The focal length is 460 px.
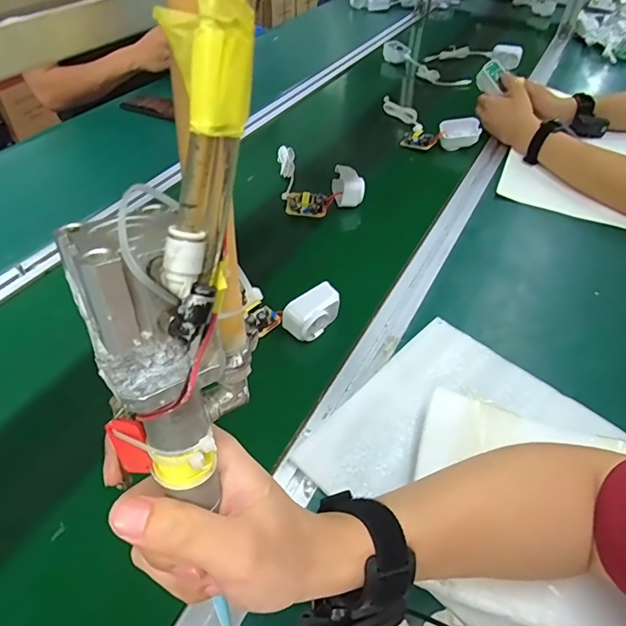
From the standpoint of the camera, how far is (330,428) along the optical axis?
0.443 meters

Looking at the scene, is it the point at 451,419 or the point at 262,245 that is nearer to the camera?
the point at 451,419

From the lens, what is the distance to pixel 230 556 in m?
0.195

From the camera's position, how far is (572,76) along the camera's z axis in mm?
1453

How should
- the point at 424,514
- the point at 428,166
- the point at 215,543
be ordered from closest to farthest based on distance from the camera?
the point at 215,543 < the point at 424,514 < the point at 428,166

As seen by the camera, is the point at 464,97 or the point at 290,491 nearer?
the point at 290,491

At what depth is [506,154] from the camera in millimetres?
866

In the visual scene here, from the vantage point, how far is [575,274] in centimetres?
62.0

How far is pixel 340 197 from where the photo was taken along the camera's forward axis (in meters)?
0.727

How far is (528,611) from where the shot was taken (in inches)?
12.90

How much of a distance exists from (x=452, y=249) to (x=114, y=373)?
1.848 feet

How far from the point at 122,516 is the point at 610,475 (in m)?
0.314

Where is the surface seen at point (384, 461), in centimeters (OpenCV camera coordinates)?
(6.4, 13.4, 41.6)

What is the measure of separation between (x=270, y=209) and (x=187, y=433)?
1.992 ft

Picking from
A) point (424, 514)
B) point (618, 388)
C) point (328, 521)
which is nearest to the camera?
point (328, 521)

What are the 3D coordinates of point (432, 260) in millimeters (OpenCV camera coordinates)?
(166, -73, 641)

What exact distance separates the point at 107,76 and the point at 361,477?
1.064 m

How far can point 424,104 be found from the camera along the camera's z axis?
1205 millimetres

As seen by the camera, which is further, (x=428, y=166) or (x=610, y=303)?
(x=428, y=166)

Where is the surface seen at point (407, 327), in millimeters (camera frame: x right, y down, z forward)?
(112, 17, 544)

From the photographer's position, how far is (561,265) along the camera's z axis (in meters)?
0.631

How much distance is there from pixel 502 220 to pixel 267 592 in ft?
2.085

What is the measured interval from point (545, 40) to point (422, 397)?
193.3 cm
